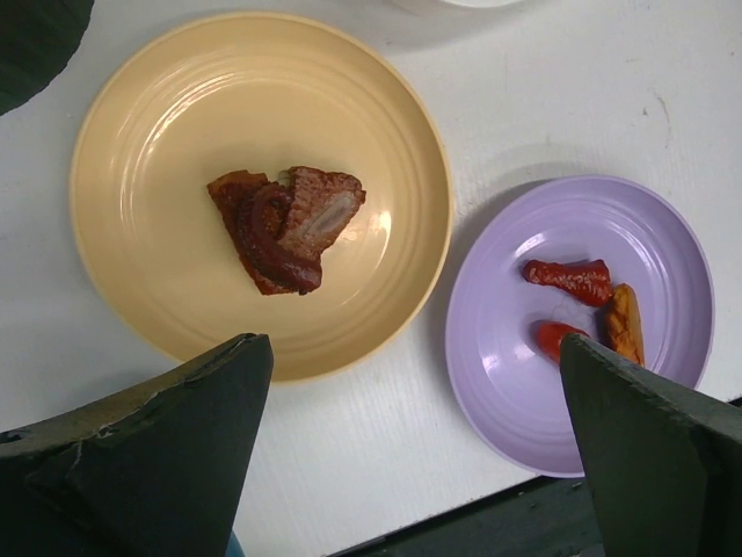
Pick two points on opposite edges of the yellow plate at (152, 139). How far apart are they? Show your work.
Actual span ≈ 20.0 cm
Edge pixels: (73, 152), (450, 234)
Span in pixels = √((450 - 73)² + (234 - 152)²) = 386 px
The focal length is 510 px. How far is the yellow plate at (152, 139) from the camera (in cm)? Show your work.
Distance = focal length · actual span / span in pixels = 510 · 20.0 / 386 = 26.4 cm
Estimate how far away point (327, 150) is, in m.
0.296
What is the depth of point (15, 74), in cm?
23.0
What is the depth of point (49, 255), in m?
0.271
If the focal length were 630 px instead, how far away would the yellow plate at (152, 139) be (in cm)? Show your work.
Distance = focal length · actual span / span in pixels = 630 · 20.0 / 386 = 32.6 cm
